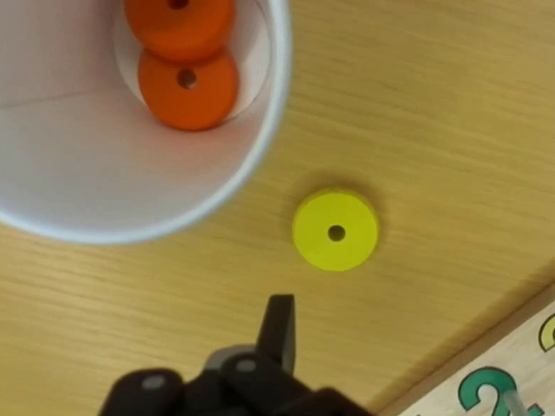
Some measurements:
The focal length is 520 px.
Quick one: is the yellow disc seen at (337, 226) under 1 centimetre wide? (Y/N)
N

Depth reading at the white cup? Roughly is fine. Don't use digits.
fourteen centimetres

